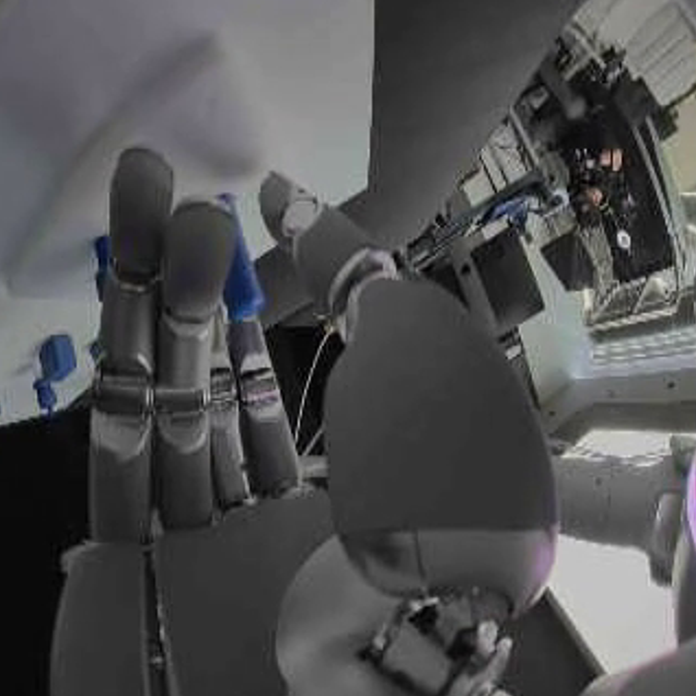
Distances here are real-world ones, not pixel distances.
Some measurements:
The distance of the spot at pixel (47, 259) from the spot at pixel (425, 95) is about 19.5 centimetres.
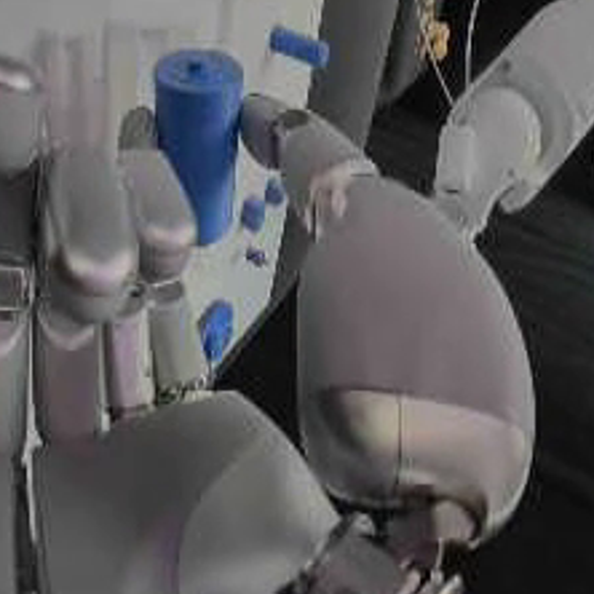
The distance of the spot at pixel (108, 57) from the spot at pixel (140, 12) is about 2.4 centimetres.
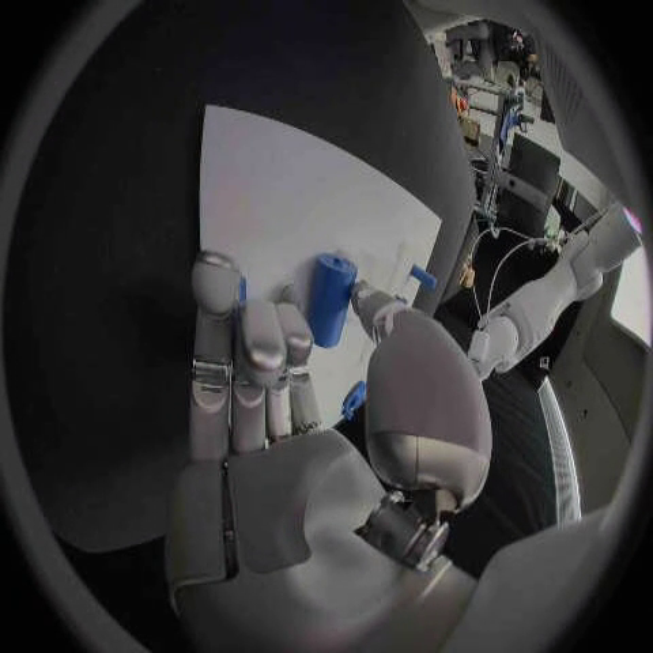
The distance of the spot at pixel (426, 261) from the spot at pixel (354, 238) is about 23.4 centimetres.
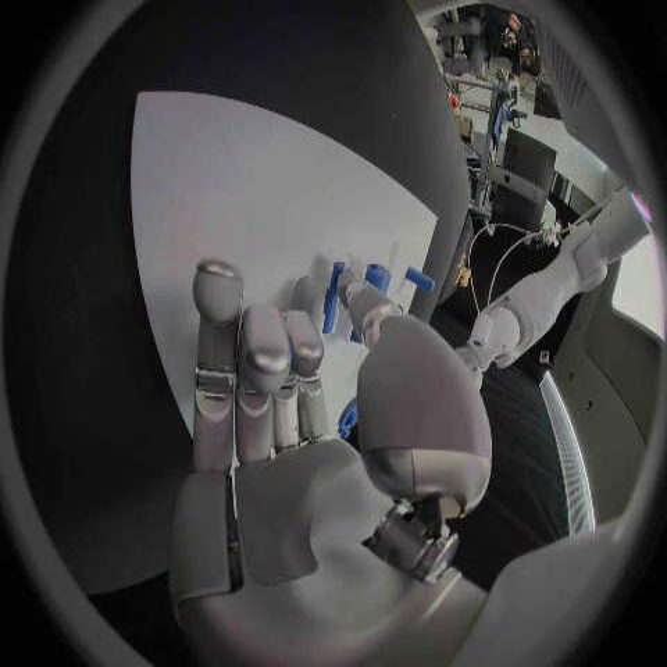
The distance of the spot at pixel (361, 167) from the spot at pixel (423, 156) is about 13.0 centimetres.
